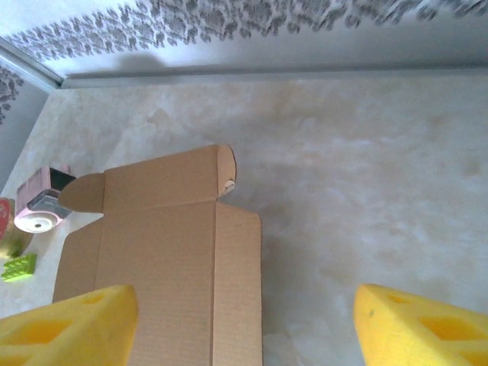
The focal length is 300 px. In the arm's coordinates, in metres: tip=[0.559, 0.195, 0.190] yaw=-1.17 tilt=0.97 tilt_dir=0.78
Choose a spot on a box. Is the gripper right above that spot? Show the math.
Box: at (165, 239)
Spot straight below the gripper: (351, 311)
Gap right in the image ≈ -0.139 m
Gap up in the image ≈ 0.061 m
Image right, in the arm's axes = (cos(yaw), sin(yaw)) = (cos(-1.17), sin(-1.17)) = (0.390, -0.921)
Image up, in the arm's axes = (-sin(yaw), cos(yaw)) = (0.921, 0.390)
Move = gap right * image right + gap up * image up = -0.139 * (0.390, -0.921) + 0.061 * (0.921, 0.390) = (0.002, 0.152) m
Target = tip + move = (0.559, 0.195) + (0.002, 0.152) = (0.561, 0.347) m
Length of the move = sqrt(0.002^2 + 0.152^2) = 0.152 m
Lined up (within 0.02 m)? 0.152 >= 0.02, so no
